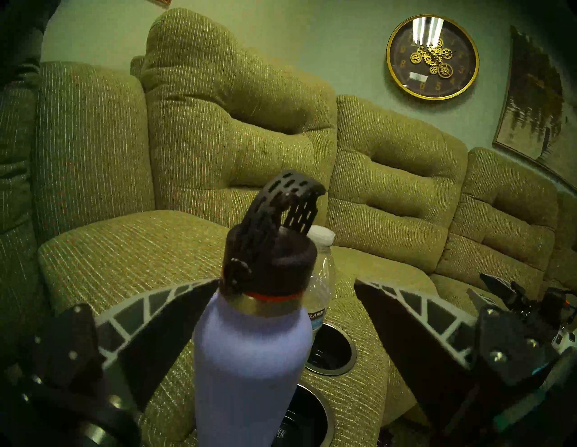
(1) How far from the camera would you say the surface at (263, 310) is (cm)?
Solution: It's 8.8 centimeters away.
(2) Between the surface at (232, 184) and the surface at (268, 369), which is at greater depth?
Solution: Probably the surface at (232, 184).
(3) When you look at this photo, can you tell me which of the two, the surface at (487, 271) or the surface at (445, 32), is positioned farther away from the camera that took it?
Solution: The surface at (445, 32) is further.
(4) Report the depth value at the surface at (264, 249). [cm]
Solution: I'd say 8.2 centimeters.
